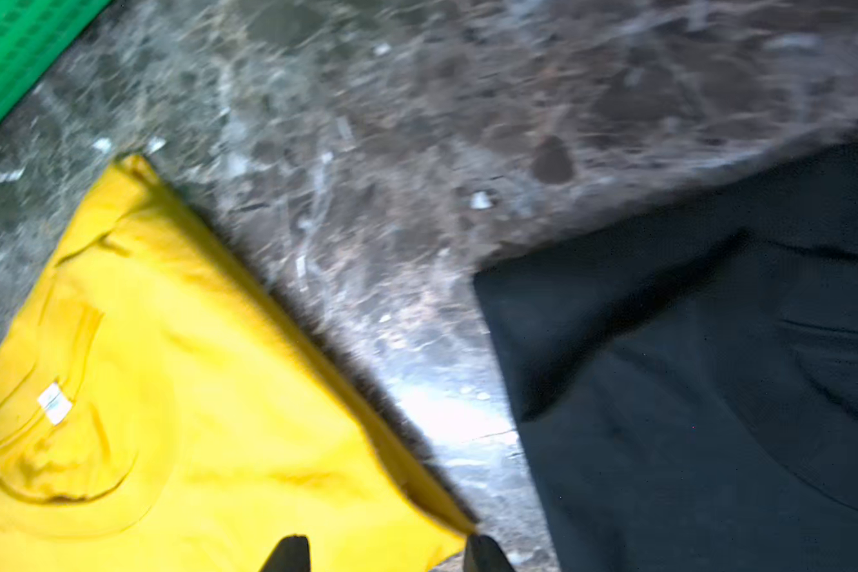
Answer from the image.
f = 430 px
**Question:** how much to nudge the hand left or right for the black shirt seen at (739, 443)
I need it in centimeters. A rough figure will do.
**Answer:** Estimate: 13 centimeters to the right.

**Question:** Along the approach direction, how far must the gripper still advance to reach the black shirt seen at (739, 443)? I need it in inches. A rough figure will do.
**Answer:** About 2 inches along the axis.

